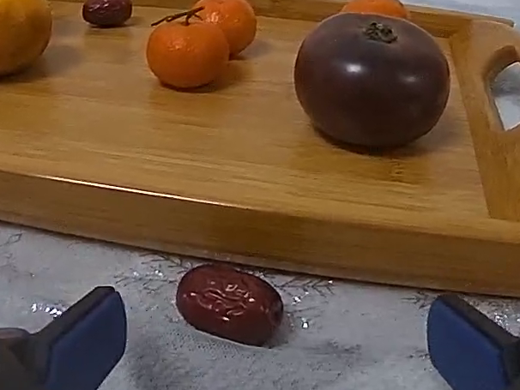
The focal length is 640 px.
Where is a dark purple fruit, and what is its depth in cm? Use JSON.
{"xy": [222, 301], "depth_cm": 17.2}
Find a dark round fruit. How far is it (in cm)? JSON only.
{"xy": [370, 76], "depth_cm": 24.3}
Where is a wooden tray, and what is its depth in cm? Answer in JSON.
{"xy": [79, 146], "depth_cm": 25.2}
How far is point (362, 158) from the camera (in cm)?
25.5
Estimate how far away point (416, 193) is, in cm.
23.5
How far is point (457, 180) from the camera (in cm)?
24.5
